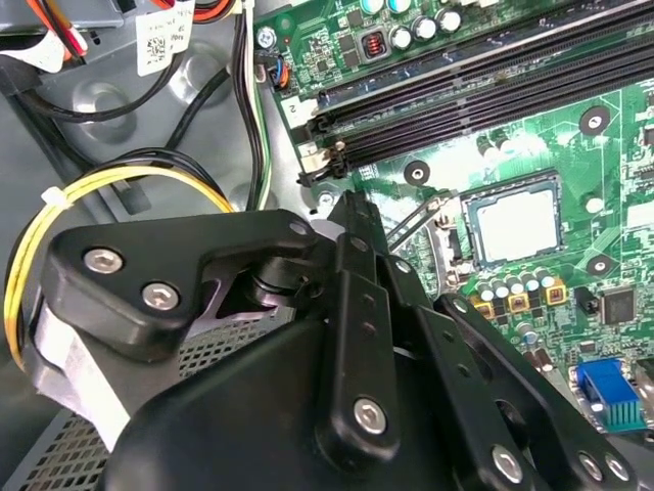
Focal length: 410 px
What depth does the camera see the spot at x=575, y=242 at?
Close to 19.7 cm.
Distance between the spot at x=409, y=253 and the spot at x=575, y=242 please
About 8.1 cm.
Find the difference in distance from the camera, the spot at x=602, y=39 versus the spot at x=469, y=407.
The spot at x=602, y=39 is farther by 7.6 cm.
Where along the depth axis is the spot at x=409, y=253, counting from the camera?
Around 20.6 cm.
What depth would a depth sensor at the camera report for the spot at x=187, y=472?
Approximately 5.0 cm.
